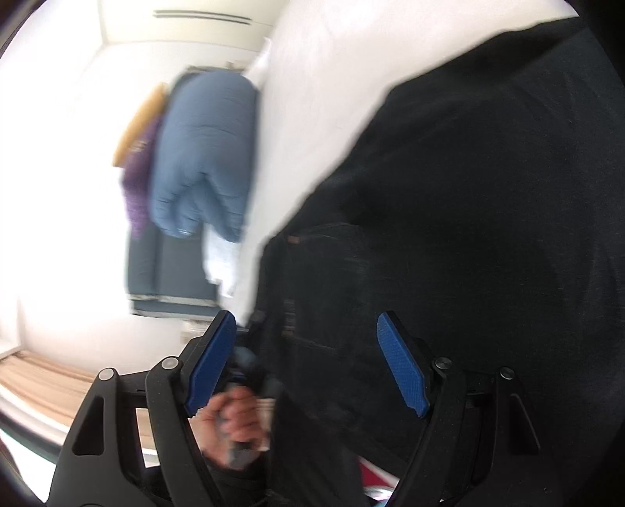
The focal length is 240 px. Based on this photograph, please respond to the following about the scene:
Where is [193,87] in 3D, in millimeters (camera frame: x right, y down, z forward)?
(-580, -844, 877)

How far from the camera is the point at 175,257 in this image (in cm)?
168.4

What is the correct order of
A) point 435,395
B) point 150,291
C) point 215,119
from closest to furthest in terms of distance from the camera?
point 435,395 → point 215,119 → point 150,291

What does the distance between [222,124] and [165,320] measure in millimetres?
1716

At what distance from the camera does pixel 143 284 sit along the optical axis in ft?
5.222

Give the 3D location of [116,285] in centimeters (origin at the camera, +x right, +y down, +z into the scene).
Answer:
(-173.9, 26.0, 164.6)

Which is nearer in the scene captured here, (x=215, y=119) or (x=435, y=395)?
(x=435, y=395)

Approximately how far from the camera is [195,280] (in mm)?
1734

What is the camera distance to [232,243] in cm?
122.2

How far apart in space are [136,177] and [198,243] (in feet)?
2.948

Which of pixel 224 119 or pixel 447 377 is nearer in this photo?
pixel 447 377

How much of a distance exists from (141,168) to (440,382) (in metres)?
1.268

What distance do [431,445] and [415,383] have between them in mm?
32

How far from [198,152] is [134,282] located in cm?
142.1

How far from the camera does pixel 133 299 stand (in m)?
1.601

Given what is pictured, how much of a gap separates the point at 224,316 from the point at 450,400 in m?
0.103

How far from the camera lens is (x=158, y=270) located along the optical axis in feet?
5.367

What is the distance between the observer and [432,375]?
0.068 meters

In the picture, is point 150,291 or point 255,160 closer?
point 255,160

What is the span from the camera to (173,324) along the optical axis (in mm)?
1803

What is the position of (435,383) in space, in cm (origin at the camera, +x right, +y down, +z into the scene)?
(4.3, 4.4, 6.7)

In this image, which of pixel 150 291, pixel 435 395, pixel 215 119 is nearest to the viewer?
pixel 435 395

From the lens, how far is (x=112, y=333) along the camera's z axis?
1601mm
